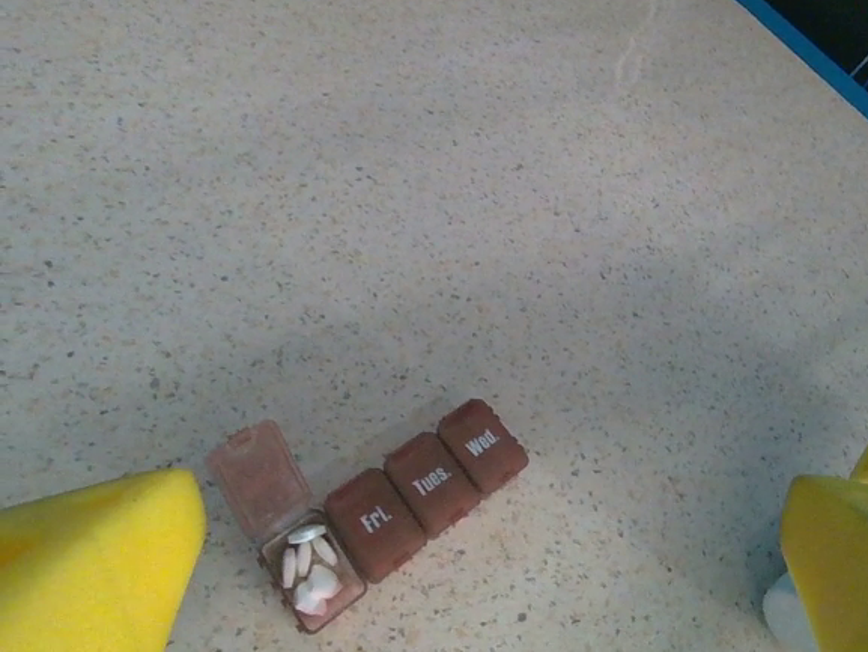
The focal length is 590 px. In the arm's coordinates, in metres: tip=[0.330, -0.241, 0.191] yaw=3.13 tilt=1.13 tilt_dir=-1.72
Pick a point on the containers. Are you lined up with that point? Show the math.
Containers: at (406, 509)
Spot straight below the gripper: (368, 629)
Error right in the picture ≈ 0.009 m
Error up in the picture ≈ 0.041 m
Picture right, in the arm's axes = (cos(yaw), sin(yaw)) = (cos(3.13), sin(3.13)) = (-1.000, 0.012)
Picture up, in the arm's axes = (-sin(yaw), cos(yaw)) = (-0.012, -1.000)
Move = error right × picture right + error up × picture up = 0.009 × (-1.000, 0.012) + 0.041 × (-0.012, -1.000) = (-0.009, -0.041) m
Target = tip + move = (0.330, -0.241) + (-0.009, -0.041) = (0.321, -0.282) m
Distance to move = √((-0.009)² + (-0.041)²) = 0.042 m
Lined up (within 0.02 m)? 0.042 ≥ 0.02, so no
